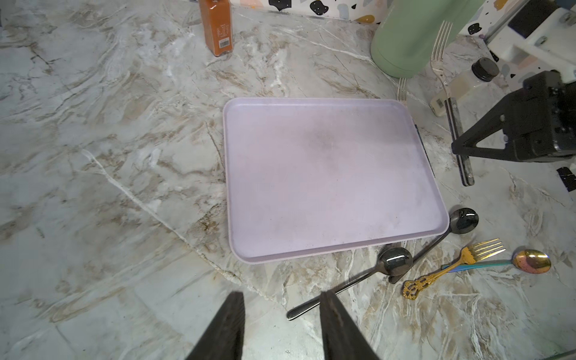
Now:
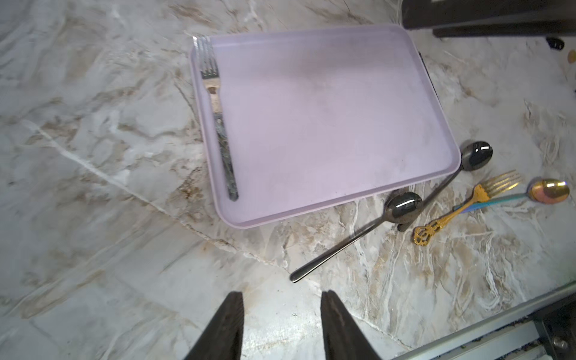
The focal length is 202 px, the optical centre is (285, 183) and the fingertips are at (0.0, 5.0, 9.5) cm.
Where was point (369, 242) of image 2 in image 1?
[362, 290]
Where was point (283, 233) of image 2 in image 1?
[284, 272]
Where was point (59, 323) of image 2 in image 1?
[80, 331]
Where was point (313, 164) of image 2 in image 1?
[316, 212]
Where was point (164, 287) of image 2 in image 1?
[174, 309]
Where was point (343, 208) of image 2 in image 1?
[341, 255]
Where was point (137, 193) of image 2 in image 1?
[164, 221]
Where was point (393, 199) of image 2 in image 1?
[386, 253]
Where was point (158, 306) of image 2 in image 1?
[167, 326]
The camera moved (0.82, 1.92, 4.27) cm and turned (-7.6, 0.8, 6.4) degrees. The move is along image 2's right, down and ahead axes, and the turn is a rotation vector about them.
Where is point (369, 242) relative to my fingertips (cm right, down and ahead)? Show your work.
In image 1: (362, 290)
Lens distortion: small
Corrected for the turn = (362, 290) rotated by (7.6, -0.8, -6.4) degrees = (364, 249)
Parallax in y = 249 - 242 = 7 px, too small to triangulate
Estimated depth: about 27.3 cm
Right of the camera: about 11.4 cm
Down from the camera: about 7.4 cm
From the fingertips = (right, down, depth) - fingertips = (11.4, 7.4, 27.3) - (0.0, 5.0, 9.5) = (11.4, 2.4, 17.8) cm
If I closed now, would that point be between the fingertips? no
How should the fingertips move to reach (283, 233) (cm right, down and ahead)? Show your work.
In image 1: (284, 272)
Lens distortion: small
Corrected for the turn = (284, 272) rotated by (7.6, -0.8, -6.4) degrees = (289, 241)
Parallax in y = 241 - 233 = 8 px, too small to triangulate
Estimated depth: about 25.5 cm
Right of the camera: about -0.3 cm
Down from the camera: about 5.9 cm
From the fingertips = (right, down, depth) - fingertips = (-0.3, 5.9, 25.5) - (0.0, 5.0, 9.5) = (-0.3, 0.9, 16.0) cm
If I closed now, would that point be between the fingertips? no
